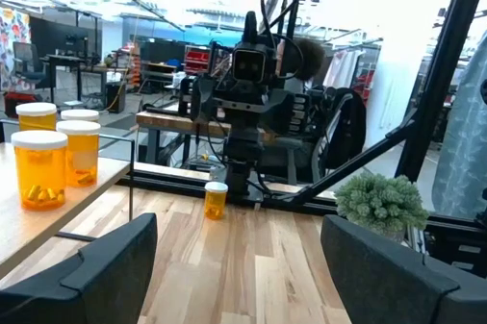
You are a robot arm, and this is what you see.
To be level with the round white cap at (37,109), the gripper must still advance 27.9 cm.
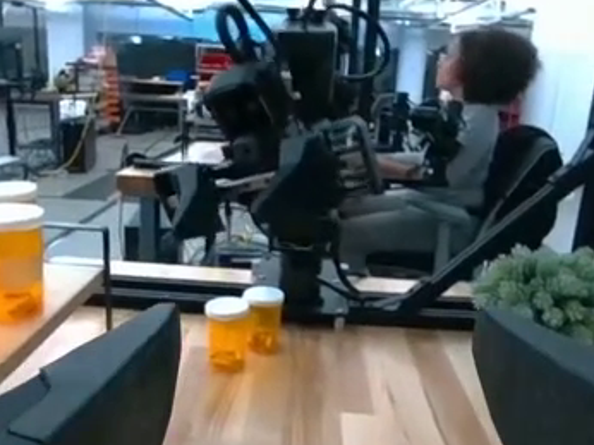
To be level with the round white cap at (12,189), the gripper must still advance 28.2 cm.
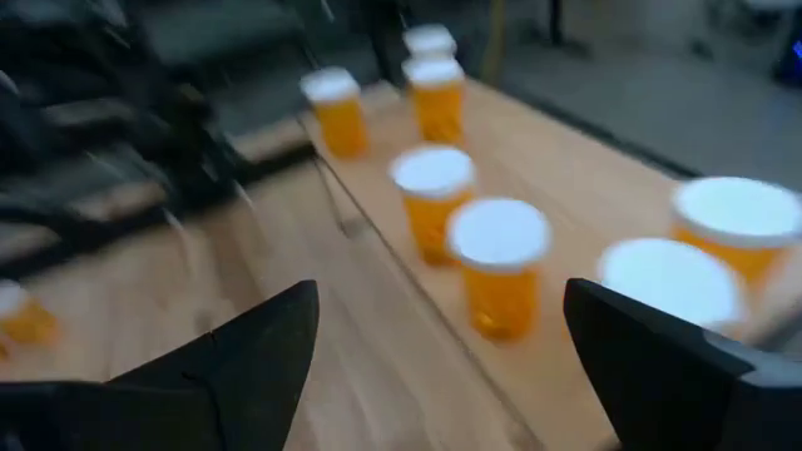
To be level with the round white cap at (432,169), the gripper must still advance 13.5 cm.
